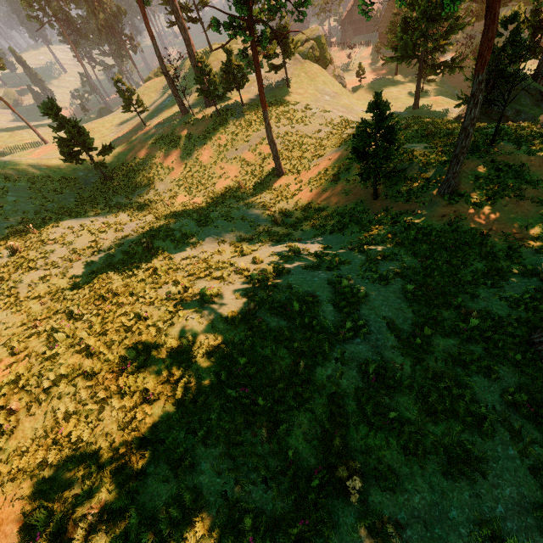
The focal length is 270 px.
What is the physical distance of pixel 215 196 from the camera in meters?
26.2

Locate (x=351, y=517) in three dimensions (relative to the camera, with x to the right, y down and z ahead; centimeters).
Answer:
(148, 455, 502)

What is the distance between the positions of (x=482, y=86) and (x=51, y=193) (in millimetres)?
35846

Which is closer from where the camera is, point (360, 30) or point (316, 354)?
point (316, 354)

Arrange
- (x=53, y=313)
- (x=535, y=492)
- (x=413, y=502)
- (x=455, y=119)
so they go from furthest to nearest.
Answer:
(x=455, y=119) → (x=53, y=313) → (x=535, y=492) → (x=413, y=502)

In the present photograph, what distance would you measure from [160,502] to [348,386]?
14.8ft

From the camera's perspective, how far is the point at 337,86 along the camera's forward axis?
4209 cm

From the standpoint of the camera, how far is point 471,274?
1101 cm

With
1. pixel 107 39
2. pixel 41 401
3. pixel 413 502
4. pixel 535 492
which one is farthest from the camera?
pixel 107 39

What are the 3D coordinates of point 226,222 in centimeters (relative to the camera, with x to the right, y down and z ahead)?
(-323, -347, 1931)

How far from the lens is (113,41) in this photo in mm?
66438

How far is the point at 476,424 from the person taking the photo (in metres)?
6.29

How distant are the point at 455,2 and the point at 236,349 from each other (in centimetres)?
1362

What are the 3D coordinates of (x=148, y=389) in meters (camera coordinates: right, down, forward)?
(-2.96, 2.84, 6.52)

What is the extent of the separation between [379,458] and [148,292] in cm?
934

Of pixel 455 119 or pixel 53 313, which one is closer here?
pixel 53 313

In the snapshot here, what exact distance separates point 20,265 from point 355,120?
36681mm

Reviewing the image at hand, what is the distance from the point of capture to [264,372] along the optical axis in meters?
6.70

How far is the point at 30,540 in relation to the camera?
442 cm

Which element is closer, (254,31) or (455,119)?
(254,31)

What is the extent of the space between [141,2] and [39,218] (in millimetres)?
24968

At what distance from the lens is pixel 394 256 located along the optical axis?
12227 millimetres

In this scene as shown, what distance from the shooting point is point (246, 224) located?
19.4 meters
